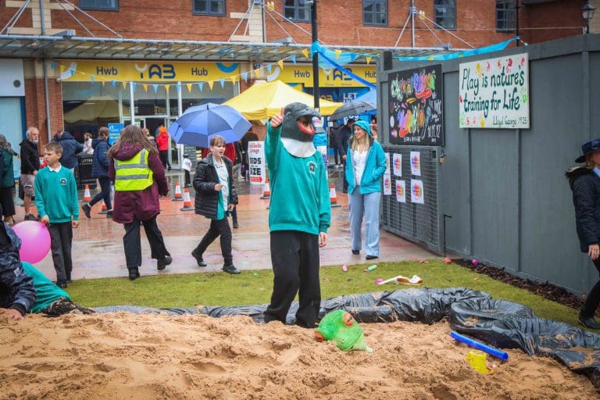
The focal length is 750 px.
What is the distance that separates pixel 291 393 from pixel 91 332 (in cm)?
170

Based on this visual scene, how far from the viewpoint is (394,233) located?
1341 cm

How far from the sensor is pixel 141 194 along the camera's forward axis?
33.2 feet

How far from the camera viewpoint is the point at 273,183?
688 centimetres

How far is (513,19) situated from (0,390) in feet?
126

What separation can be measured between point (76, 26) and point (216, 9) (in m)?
6.04

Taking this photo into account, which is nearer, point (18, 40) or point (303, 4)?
point (18, 40)

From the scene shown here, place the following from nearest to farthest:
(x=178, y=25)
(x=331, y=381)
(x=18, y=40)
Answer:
(x=331, y=381) < (x=18, y=40) < (x=178, y=25)

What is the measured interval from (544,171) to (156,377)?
6.05 meters

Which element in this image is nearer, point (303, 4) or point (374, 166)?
point (374, 166)

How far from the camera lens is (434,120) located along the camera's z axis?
11664mm

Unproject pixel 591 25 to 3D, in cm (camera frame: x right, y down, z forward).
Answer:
(1411, -847, 3647)

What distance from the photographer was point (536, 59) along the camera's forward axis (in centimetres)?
911

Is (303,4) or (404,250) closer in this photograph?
(404,250)

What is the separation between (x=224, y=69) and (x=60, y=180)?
2398 cm

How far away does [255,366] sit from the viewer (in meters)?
5.03

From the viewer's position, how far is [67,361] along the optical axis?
4.75 metres

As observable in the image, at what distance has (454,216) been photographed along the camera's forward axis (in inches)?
447

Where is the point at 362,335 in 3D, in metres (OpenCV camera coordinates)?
(0.48, 1.05, 5.85)

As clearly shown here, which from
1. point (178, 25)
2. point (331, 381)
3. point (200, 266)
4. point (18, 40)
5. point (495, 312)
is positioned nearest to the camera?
point (331, 381)

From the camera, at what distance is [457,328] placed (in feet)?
23.0

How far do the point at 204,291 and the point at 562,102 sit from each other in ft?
15.8

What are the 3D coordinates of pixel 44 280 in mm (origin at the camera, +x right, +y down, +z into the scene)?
(-2210, 692, 6496)
